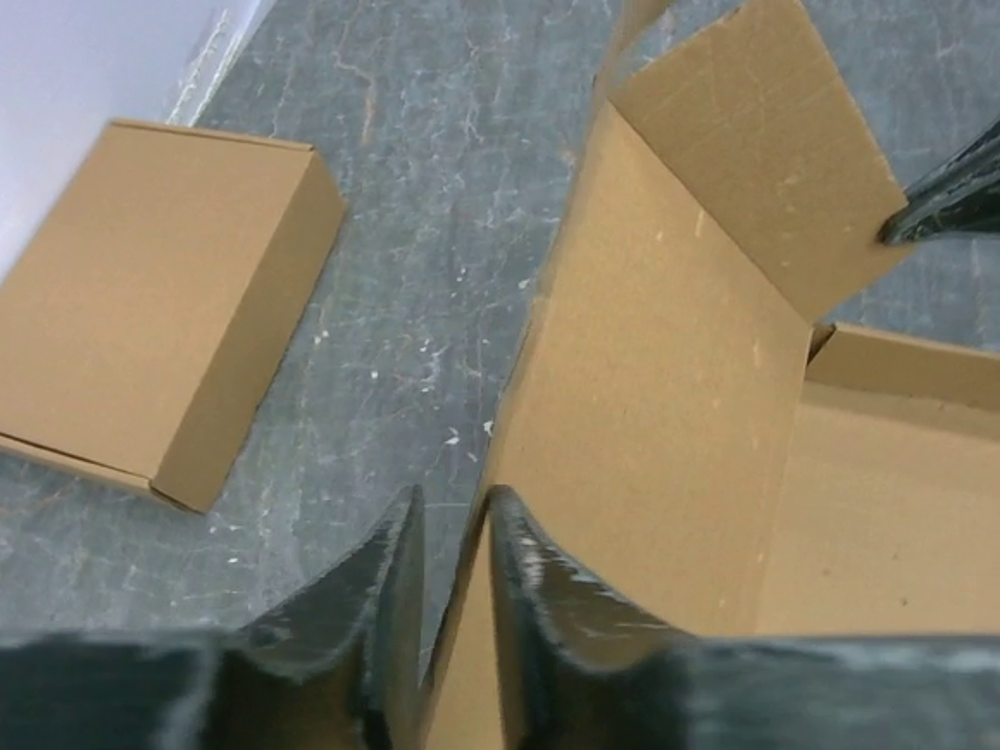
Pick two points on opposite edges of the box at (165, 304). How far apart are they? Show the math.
True size ~ 19.7 cm
Opposite edges: (31, 242), (279, 357)
Size in pixels = sqrt((279 - 31)**2 + (357 - 242)**2) = 273 px
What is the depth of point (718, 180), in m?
0.238
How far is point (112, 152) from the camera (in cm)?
50.1
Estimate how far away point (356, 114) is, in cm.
56.9
